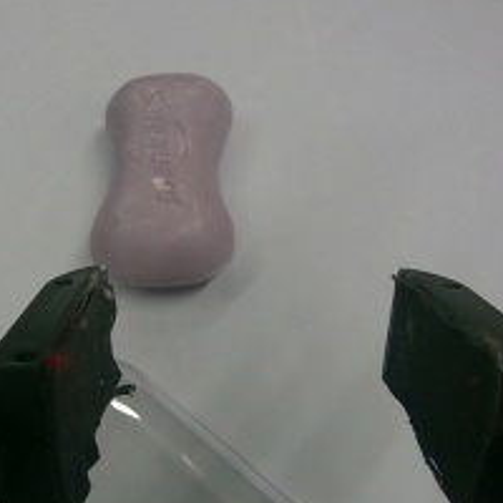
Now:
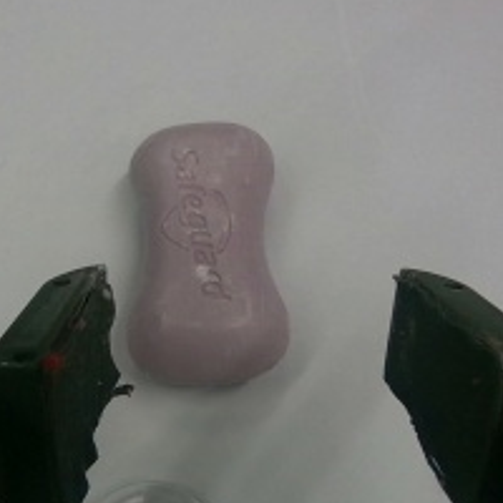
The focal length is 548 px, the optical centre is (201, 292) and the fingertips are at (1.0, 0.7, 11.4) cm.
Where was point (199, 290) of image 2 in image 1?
[155, 196]
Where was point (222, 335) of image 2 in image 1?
[172, 233]
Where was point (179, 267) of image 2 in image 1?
[139, 179]
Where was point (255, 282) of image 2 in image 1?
[204, 192]
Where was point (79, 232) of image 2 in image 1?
[59, 169]
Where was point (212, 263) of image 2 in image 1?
[168, 176]
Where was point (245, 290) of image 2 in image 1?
[194, 197]
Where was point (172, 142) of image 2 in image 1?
[142, 85]
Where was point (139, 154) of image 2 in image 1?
[114, 97]
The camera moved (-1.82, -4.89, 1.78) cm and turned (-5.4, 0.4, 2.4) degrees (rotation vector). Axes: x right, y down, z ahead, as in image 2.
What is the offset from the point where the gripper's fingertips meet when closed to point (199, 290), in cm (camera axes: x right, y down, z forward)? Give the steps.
Match in image 1: (155, 196)
Lens distortion: small
Without the rotation = (155, 196) rotated by (5.4, -0.4, -2.4) degrees = (145, 144)
Parallax in y = 144 − 290 = -146 px
Pixels from centre = 144 − 292 = -148 px
Depth = (focal length × move down − pixels from centre × move ahead) ÷ parallax = (548 × (-4.89) − (-148) × 1.78) ÷ (-146) = (-2679.72 − (-263.44)) ÷ (-146) = -2416.28 ÷ (-146) = 16.5 cm
Right of the camera = (x − centre x) × depth ÷ focal length = (199 − 201) × 16.5 ÷ 548 = -0.1 cm
Down from the camera = (y − centre y) × depth ÷ focal length = (290 − 292) × 16.5 ÷ 548 = -0.1 cm
Offset = (right, down, depth) − fingertips = (-0.1, -0.1, 16.5) − (1.0, 0.7, 11.4) = (-1.1, -0.8, 5.1) cm
If I closed now, would that point be between the fingertips? no
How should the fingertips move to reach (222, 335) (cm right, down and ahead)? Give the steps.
Match in image 1: (172, 233)
Lens distortion: small
Without the rotation = (172, 233) rotated by (5.4, -0.4, -2.4) degrees = (164, 181)
Parallax in y = 181 − 335 = -154 px
Pixels from centre = 181 − 292 = -111 px
Depth = (focal length × move down − pixels from centre × move ahead) ÷ parallax = (548 × (-4.89) − (-111) × 1.78) ÷ (-154) = (-2679.72 − (-197.58)) ÷ (-154) = -2482.14 ÷ (-154) = 16.1 cm
Right of the camera = (x − centre x) × depth ÷ focal length = (222 − 201) × 16.1 ÷ 548 = 0.6 cm
Down from the camera = (y − centre y) × depth ÷ focal length = (335 − 292) × 16.1 ÷ 548 = 1.3 cm
Offset = (right, down, depth) − fingertips = (0.6, 1.3, 16.1) − (1.0, 0.7, 11.4) = (-0.4, 0.6, 4.7) cm
If I closed now, would that point be between the fingertips? no
